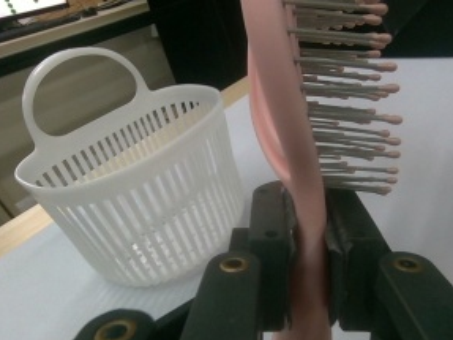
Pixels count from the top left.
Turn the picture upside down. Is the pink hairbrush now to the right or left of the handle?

left

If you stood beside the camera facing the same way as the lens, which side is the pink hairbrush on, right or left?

right

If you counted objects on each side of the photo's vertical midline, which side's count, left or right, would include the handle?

left

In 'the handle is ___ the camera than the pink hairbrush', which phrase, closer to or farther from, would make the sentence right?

farther from

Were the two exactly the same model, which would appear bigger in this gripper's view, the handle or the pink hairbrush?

the pink hairbrush

